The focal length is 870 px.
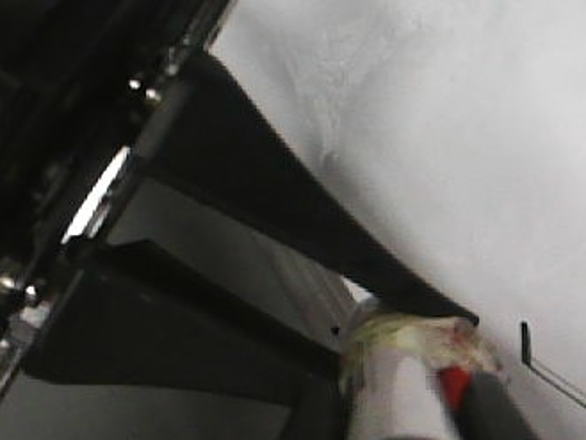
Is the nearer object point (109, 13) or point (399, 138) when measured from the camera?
point (109, 13)

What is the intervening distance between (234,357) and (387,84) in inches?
4.96

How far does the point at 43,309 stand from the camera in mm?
159

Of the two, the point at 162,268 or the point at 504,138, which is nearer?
the point at 162,268

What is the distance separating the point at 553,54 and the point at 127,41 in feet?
0.378

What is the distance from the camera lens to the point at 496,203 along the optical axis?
23.6 centimetres

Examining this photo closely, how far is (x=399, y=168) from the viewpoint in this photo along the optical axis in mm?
260

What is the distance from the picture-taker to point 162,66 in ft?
0.545

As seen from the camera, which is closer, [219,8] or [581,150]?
[219,8]

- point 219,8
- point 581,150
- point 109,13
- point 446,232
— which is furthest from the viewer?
point 446,232

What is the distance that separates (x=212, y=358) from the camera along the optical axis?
16.3cm

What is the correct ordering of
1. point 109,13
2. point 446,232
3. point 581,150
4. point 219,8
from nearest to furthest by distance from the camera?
1. point 109,13
2. point 219,8
3. point 581,150
4. point 446,232

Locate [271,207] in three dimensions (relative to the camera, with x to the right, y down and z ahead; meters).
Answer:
(-0.004, -0.002, 0.167)

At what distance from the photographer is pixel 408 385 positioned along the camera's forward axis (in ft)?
0.352

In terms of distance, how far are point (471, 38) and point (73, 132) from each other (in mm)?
125

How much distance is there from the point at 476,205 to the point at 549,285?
0.031 meters

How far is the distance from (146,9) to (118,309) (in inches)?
2.13

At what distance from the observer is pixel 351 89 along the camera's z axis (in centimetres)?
27.4

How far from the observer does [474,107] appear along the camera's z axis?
240mm

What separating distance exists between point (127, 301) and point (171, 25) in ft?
0.172

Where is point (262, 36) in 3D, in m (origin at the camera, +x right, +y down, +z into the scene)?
(-0.010, -0.064, 0.307)

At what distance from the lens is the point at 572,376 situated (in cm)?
21.9

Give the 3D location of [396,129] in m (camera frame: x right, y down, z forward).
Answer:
(0.031, -0.027, 0.261)
